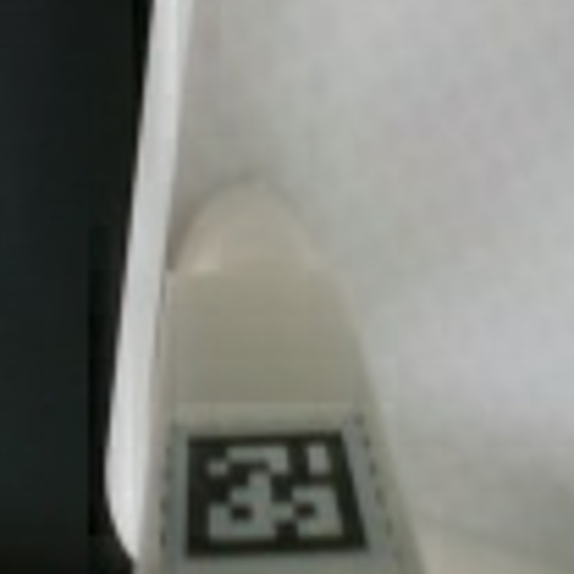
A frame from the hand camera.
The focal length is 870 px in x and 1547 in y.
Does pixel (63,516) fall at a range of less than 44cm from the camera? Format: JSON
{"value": true}
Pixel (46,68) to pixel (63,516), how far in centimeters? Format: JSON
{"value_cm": 5.8}
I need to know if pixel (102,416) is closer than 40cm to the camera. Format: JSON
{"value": true}
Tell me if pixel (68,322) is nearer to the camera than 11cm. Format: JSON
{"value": false}
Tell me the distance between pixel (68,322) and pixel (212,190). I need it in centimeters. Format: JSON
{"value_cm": 3.6}
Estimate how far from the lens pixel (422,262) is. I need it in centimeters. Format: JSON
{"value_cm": 19.3}
